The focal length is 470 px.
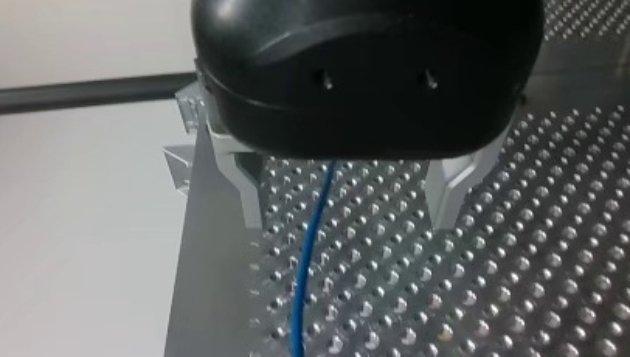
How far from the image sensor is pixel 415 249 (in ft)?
0.994

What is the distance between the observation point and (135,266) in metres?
0.319

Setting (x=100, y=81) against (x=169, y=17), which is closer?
(x=100, y=81)

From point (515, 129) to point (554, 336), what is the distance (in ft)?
0.628

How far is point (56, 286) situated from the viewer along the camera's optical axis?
0.308 metres

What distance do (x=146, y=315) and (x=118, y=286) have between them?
0.035 metres

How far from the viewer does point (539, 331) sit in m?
0.253

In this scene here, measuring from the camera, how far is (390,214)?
324mm

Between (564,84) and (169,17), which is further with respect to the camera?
(169,17)

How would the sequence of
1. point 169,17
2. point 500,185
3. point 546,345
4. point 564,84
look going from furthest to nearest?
point 169,17
point 564,84
point 500,185
point 546,345

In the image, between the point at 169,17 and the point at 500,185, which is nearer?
the point at 500,185

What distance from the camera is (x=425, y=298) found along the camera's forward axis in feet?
0.890

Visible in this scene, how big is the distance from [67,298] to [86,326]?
1.17 inches

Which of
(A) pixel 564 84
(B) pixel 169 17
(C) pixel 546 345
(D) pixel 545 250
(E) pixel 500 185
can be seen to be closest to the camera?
(C) pixel 546 345

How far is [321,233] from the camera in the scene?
0.315 m

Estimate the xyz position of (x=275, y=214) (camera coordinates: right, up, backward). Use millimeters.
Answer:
(-28, -26, -329)

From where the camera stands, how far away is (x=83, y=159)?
42.1cm

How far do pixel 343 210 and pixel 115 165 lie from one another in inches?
8.33

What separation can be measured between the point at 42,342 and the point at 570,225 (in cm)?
33.4

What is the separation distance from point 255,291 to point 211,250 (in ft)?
0.150

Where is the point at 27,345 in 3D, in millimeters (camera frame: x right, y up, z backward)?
(-168, -98, -273)

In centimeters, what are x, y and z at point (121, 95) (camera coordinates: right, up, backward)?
(-21.8, 9.4, -53.9)

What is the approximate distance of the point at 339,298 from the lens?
27.5 centimetres
